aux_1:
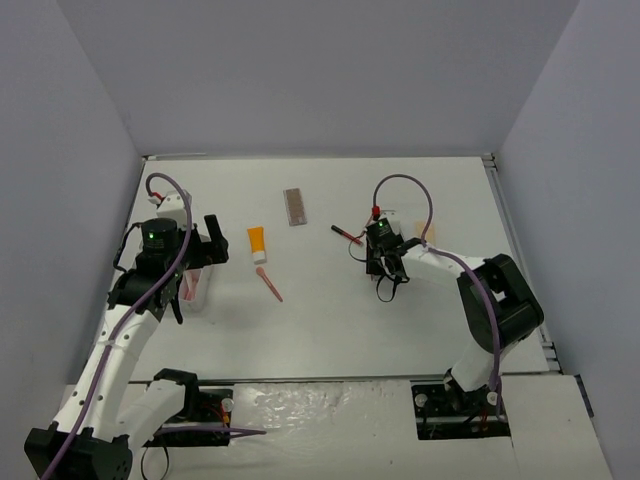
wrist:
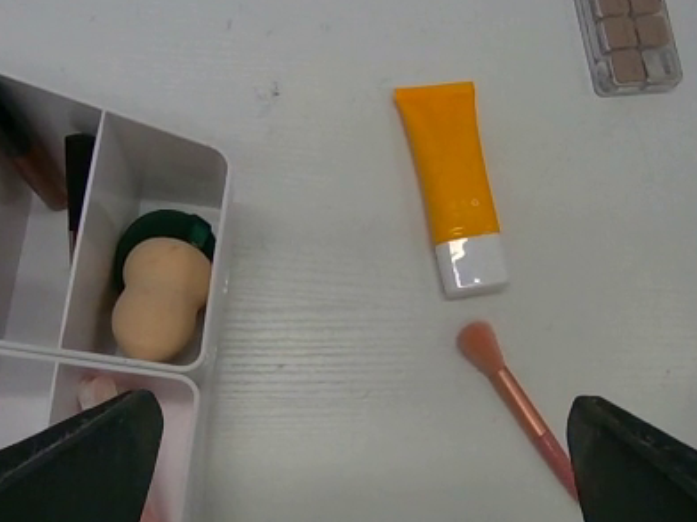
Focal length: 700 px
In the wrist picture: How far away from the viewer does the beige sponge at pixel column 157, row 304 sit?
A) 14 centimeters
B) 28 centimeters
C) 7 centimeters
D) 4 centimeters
B

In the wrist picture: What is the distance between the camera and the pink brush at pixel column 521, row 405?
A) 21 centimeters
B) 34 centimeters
B

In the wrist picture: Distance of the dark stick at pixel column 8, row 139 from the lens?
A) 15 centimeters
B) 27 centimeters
B

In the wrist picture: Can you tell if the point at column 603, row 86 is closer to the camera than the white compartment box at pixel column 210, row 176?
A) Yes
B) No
B

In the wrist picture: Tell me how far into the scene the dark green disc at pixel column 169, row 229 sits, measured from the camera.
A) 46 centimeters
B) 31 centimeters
B

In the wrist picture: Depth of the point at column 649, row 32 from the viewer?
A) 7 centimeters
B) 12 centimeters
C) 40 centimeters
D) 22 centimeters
C

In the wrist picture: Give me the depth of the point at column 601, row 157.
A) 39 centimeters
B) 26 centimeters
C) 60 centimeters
A

